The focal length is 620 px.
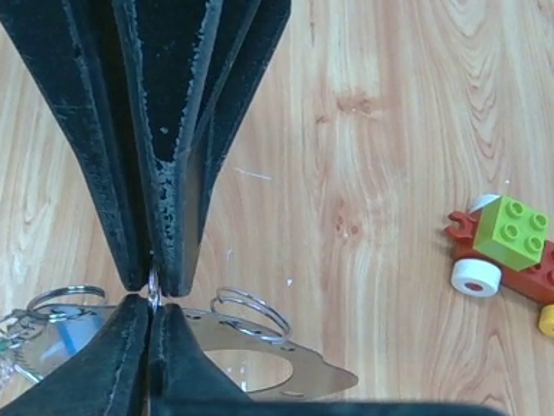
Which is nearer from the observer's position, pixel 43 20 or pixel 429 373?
pixel 43 20

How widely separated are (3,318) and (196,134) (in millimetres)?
228

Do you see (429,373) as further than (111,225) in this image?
Yes

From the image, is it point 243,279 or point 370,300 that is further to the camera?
point 370,300

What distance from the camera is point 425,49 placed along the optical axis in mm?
479

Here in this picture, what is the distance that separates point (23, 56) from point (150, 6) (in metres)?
0.026

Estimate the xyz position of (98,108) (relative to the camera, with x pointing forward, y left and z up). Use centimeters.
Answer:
(11.2, 3.3, 1.9)

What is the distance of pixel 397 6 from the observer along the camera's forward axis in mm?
485

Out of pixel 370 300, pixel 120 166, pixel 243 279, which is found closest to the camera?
pixel 120 166

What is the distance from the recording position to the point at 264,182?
391mm

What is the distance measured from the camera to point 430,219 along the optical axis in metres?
0.425

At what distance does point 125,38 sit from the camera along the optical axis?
108 millimetres

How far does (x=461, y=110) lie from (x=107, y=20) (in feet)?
1.289

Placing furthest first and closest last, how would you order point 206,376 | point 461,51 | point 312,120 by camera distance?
point 461,51, point 312,120, point 206,376

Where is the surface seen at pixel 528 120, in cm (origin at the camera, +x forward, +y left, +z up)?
(48.7, -18.0, 6.3)

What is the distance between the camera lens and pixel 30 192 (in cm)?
33.7

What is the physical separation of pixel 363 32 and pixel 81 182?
236mm

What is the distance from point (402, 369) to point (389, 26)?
0.248 meters

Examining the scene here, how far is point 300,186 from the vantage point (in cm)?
40.0

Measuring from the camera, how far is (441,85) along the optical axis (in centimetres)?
47.1

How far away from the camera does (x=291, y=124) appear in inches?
16.30

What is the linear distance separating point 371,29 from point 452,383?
251mm

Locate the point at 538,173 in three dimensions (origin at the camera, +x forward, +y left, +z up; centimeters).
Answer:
(47.2, -18.2, 2.3)
